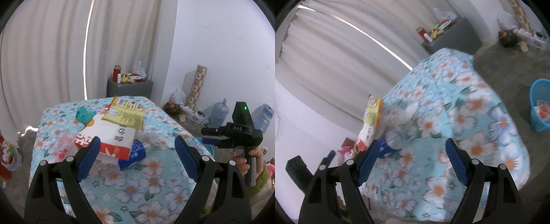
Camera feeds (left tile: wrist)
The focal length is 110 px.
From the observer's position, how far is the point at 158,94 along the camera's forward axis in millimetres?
1565

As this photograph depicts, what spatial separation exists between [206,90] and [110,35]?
5.089 ft

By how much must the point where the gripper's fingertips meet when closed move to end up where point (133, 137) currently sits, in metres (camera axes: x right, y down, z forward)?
(-0.011, 0.024, 0.100)

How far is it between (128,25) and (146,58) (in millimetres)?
587

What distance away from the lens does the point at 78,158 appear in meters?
0.070

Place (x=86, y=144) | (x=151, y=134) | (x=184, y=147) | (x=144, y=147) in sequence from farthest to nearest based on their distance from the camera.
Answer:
1. (x=151, y=134)
2. (x=144, y=147)
3. (x=86, y=144)
4. (x=184, y=147)

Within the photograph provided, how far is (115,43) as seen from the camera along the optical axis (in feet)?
3.486

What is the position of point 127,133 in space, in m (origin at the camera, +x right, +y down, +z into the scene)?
(-0.025, 0.052, 0.234)

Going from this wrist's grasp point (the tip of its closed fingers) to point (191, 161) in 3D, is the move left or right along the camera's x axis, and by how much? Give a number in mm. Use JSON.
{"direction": "right", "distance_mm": 44}

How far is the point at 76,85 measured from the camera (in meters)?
1.001

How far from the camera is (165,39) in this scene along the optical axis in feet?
3.938

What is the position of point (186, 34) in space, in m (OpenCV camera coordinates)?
(0.714, -1.125, 1.171)

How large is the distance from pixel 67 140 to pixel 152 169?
28.4 cm

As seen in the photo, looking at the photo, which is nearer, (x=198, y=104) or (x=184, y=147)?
(x=184, y=147)

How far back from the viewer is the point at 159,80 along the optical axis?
4.882 ft

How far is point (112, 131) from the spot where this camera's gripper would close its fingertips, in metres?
0.119

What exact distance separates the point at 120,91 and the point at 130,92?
148 millimetres

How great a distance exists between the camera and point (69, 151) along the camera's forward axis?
0.252 meters

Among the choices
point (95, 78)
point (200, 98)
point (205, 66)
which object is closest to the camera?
point (95, 78)

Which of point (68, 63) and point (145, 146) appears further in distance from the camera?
point (68, 63)

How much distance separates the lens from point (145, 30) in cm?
117.7

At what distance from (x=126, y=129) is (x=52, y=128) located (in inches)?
12.47

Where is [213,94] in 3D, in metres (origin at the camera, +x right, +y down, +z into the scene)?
(1.174, -0.249, 1.360)

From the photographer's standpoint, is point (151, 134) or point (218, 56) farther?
point (218, 56)

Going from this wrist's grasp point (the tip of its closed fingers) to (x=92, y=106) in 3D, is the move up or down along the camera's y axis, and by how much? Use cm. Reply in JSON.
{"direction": "up", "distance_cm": 5.5}

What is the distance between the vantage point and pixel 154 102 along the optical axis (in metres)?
1.660

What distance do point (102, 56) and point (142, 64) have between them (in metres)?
0.680
